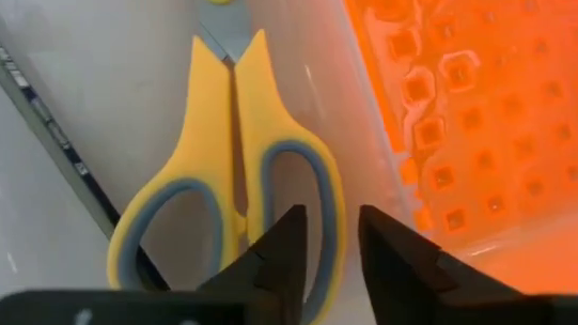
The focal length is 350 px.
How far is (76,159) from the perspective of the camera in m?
0.12

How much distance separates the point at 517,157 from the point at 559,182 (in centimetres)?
2.1

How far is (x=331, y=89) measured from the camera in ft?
0.41

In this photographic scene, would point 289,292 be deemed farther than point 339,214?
No

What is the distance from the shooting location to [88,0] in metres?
0.12

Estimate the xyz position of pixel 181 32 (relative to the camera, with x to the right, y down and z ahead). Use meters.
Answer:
(-0.037, -0.045, 0.122)

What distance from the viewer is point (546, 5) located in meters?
0.13

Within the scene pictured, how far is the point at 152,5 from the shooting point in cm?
12.1

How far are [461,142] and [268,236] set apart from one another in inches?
3.43

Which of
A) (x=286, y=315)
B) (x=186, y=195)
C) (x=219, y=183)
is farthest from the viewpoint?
(x=186, y=195)

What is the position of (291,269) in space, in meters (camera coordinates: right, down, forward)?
(0.001, 0.025, 0.080)

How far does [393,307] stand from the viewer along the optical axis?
0.08m

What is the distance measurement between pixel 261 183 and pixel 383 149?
2.06 inches

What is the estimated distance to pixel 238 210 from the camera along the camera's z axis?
0.10 m

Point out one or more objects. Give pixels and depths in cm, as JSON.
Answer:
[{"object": "scissors", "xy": [208, 138], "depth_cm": 9.9}]

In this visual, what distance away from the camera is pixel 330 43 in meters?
0.12

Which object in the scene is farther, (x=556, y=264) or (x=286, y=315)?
(x=556, y=264)

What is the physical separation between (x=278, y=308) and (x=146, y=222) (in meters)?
0.06
